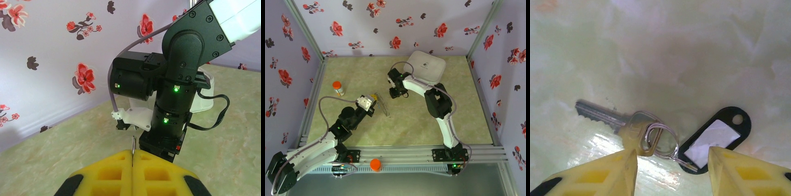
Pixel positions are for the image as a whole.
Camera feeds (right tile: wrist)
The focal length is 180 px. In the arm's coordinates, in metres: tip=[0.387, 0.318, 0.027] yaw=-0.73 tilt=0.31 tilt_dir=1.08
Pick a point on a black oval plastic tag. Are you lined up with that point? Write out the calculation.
Black oval plastic tag: pixel (715, 140)
Going straight down, the gripper lands at: (673, 145)
Gap right in the image ≈ 0.024 m
Gap up in the image ≈ 0.004 m
Image right, in the arm's axes = (cos(yaw), sin(yaw)) = (cos(-0.73), sin(-0.73)) = (0.745, -0.667)
Image up, in the arm's axes = (-sin(yaw), cos(yaw)) = (0.667, 0.745)
Move = gap right × image right + gap up × image up = 0.024 × (0.745, -0.667) + 0.004 × (0.667, 0.745) = (0.021, -0.013) m
Target = tip + move = (0.387, 0.318) + (0.021, -0.013) = (0.408, 0.305) m
Distance to move = √(0.021² + (-0.013)²) = 0.025 m
Lined up (within 0.02 m)? 0.025 ≥ 0.02, so no
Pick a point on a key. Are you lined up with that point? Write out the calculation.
Key: pixel (612, 118)
Going straight down, the gripper lands at: (673, 145)
Gap right in the image ≈ -0.035 m
Gap up in the image ≈ 0.017 m
Image right, in the arm's axes = (cos(yaw), sin(yaw)) = (cos(-0.73), sin(-0.73)) = (0.745, -0.667)
Image up, in the arm's axes = (-sin(yaw), cos(yaw)) = (0.667, 0.745)
Move = gap right × image right + gap up × image up = -0.035 × (0.745, -0.667) + 0.017 × (0.667, 0.745) = (-0.015, 0.036) m
Target = tip + move = (0.387, 0.318) + (-0.015, 0.036) = (0.372, 0.354) m
Distance to move = √((-0.015)² + 0.036²) = 0.039 m
Lined up (within 0.02 m)? 0.039 ≥ 0.02, so no
